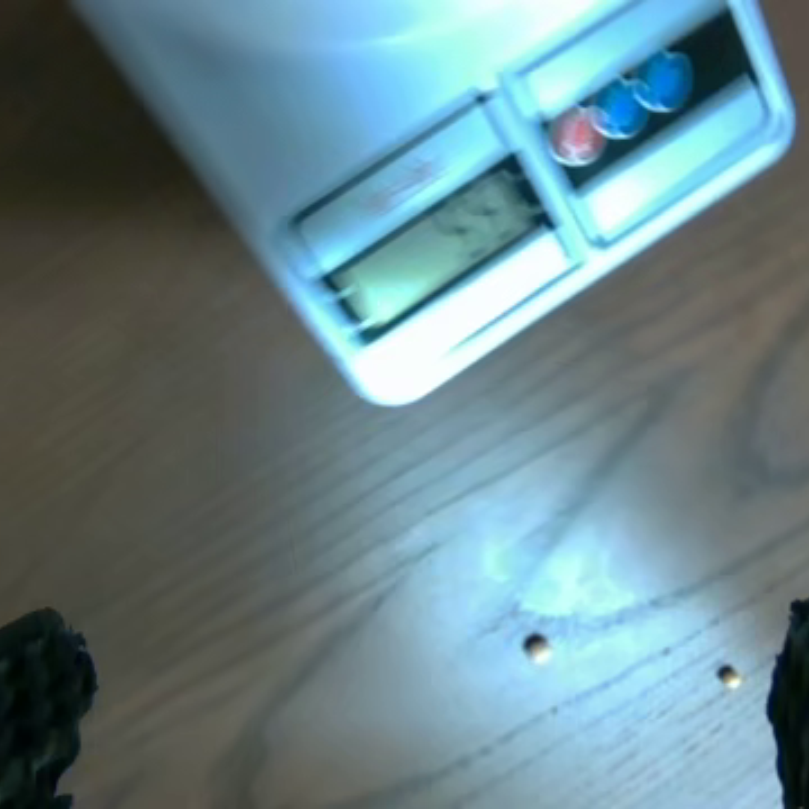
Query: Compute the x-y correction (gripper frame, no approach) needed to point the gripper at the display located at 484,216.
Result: To center the display located at 484,216 on the tool axis, the gripper moves 1.4 cm to the right and 3.0 cm up.
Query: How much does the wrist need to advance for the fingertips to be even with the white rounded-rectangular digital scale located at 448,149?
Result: The white rounded-rectangular digital scale located at 448,149: 13.7 cm.
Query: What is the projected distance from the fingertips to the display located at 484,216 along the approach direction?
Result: About 13.7 cm.
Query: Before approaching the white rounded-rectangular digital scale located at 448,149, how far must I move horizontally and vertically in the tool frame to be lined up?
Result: The alignment correction needed for the white rounded-rectangular digital scale located at 448,149 in the gripper's frame is 0.4 cm to the right and 4.8 cm up.
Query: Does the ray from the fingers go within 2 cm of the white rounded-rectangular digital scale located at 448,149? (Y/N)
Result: N
